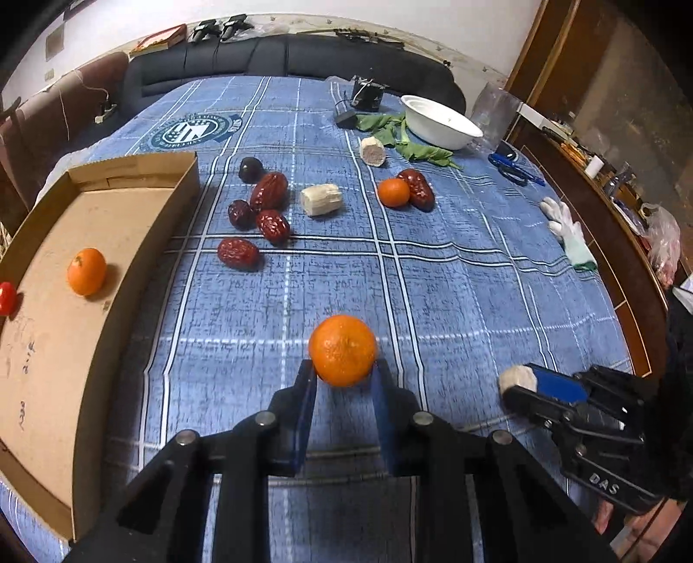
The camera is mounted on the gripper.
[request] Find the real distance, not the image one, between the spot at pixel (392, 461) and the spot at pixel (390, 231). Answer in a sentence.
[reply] The actual distance between the spot at pixel (392, 461) and the spot at pixel (390, 231) is close to 192 mm.
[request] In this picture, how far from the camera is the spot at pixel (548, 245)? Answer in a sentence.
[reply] From the viewpoint of this photo, the spot at pixel (548, 245) is 278 mm away.
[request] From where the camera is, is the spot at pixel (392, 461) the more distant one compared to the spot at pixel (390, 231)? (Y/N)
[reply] N
